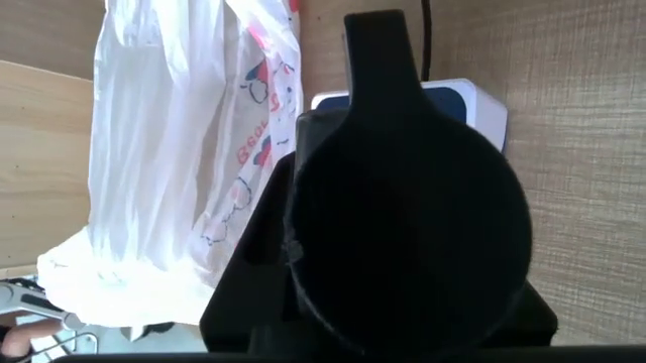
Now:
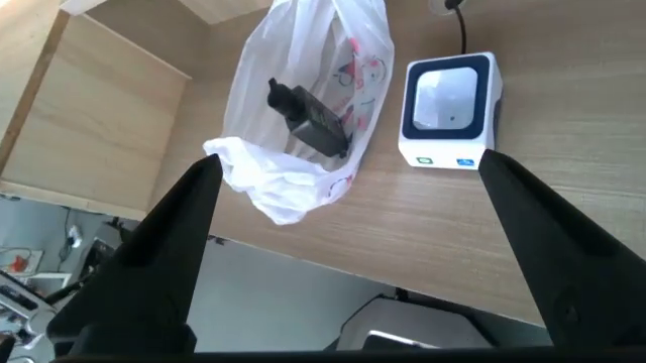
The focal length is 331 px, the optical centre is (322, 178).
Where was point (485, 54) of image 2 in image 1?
[455, 86]
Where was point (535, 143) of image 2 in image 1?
[577, 252]
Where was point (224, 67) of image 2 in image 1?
hidden
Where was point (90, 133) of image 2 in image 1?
out of view
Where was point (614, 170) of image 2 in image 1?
out of view
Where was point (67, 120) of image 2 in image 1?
out of view
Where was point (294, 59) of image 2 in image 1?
[179, 69]
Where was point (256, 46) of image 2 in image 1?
[111, 63]
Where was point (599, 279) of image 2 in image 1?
on the gripper
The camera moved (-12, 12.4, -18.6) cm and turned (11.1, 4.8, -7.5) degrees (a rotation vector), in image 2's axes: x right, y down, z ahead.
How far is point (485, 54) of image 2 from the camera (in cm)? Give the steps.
Same point in image 1: (455, 86)
Lens distortion: small
Corrected for the turn = (455, 86) rotated by (-11.1, -4.8, 7.5) degrees = (427, 169)
Disparity in y = 169 − 54 = 115 px
Pixels from centre = 169 − 178 = -9 px
Depth = (focal length × move down − pixels from centre × move ahead) / disparity = (331 × 12.4 − (-9) × (-18.6)) / 115 = (4104.4 − 167.4) / 115 = 3937 / 115 = 34.2 cm
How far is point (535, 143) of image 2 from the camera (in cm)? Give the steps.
Same point in image 1: (577, 252)
Lens distortion: small
Corrected for the turn = (577, 252) rotated by (-11.1, -4.8, 7.5) degrees = (536, 349)
Disparity in y = 349 − 143 = 206 px
Pixels from centre = 349 − 178 = 171 px
Depth = (focal length × move down − pixels from centre × move ahead) / disparity = (331 × 12.4 − 171 × (-18.6)) / 206 = (4104.4 − (-3180.6)) / 206 = 7285 / 206 = 35.4 cm
